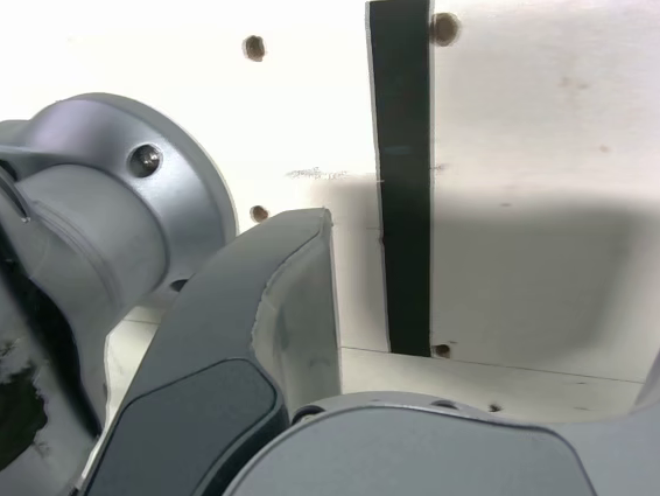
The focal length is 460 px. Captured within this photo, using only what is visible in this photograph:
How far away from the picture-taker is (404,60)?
0.149 meters

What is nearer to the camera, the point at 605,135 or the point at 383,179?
the point at 605,135

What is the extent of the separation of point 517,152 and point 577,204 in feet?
0.096

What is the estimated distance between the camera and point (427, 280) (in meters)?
0.192

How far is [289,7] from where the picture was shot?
5.88 inches

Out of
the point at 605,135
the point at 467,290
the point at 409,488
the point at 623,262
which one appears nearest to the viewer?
the point at 409,488

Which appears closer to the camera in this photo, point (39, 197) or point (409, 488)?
point (409, 488)

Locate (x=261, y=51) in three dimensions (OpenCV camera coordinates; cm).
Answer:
(-2.4, -6.8, 15.9)

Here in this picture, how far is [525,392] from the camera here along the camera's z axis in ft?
0.691

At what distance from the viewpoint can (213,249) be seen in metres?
0.198

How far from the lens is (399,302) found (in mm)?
202

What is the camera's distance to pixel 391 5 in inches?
5.58

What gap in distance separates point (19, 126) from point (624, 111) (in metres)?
0.231

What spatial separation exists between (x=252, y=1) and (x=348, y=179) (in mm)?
69

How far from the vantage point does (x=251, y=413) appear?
2.57 inches

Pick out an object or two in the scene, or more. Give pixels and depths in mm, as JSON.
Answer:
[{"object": "strip", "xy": [405, 172], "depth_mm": 169}]

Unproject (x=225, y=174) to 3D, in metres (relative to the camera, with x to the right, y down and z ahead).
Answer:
(-0.044, -0.031, 0.190)
